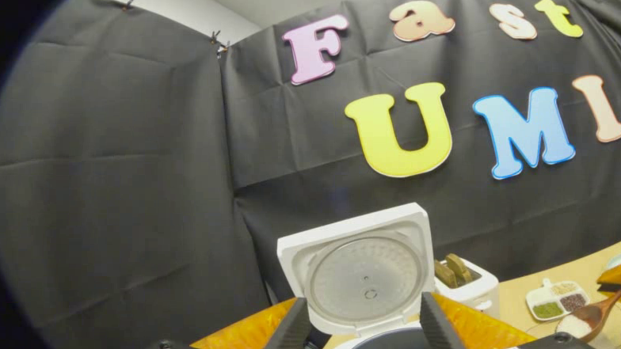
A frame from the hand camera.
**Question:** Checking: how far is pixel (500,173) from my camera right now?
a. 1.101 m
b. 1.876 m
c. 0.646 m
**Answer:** c

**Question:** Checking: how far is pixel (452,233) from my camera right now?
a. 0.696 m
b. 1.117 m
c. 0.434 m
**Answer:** a

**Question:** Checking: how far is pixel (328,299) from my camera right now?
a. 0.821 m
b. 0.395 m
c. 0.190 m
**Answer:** b

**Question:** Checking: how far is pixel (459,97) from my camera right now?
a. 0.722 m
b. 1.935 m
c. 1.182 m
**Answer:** a

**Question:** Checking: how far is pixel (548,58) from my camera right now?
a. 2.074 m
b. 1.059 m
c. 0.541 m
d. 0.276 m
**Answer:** c

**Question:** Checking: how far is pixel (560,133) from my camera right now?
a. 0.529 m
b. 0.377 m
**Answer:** a

